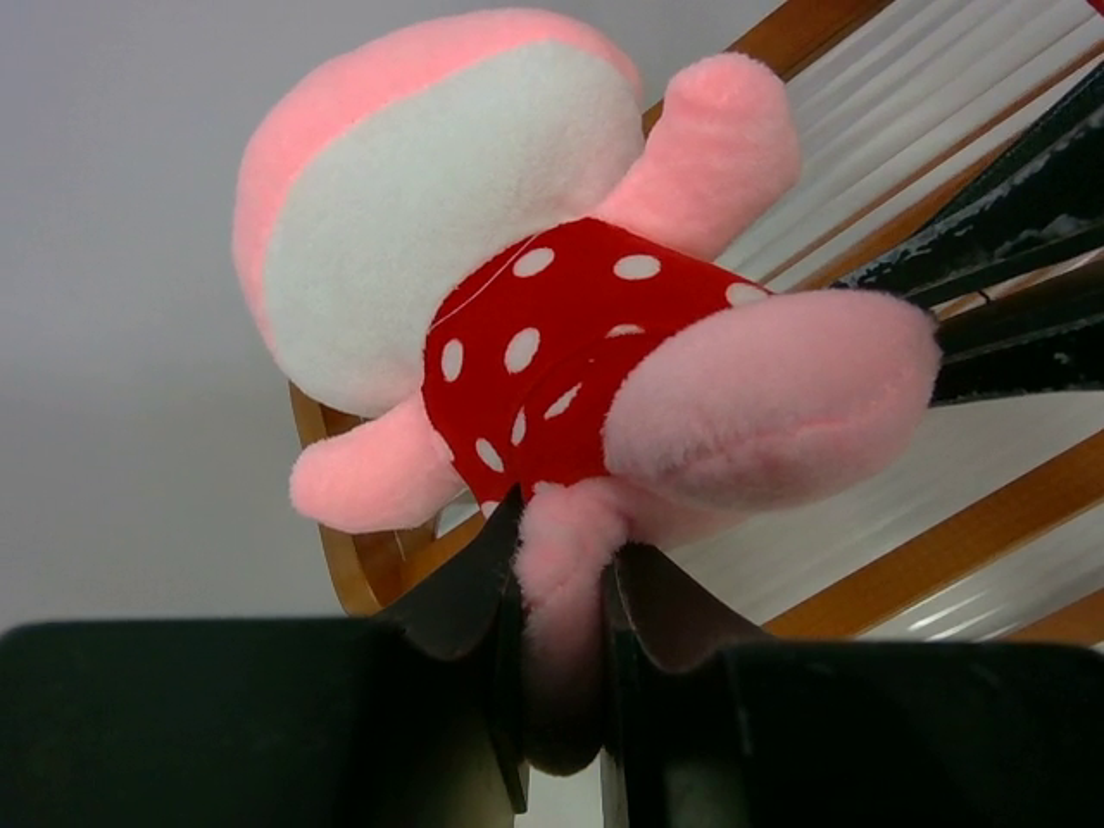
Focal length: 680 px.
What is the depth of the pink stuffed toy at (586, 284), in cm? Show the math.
Real size ≈ 12.7 cm
Edge pixels: (333, 525), (785, 97)
Size in the image = √((785 − 333)² + (525 − 97)²) = 622 px
Distance = focal length × real size ÷ size in the image = 680 × 12.7 ÷ 622 = 13.9 cm
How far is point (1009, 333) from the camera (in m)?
0.070
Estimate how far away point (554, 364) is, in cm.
11.3
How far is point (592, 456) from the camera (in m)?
0.102
